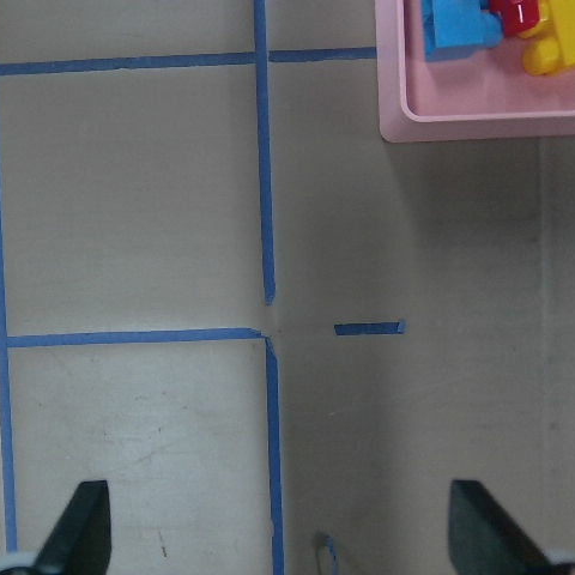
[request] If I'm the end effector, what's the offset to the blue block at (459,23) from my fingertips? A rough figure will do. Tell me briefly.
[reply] 16 centimeters to the right, 24 centimeters up and 31 centimeters forward to get there.
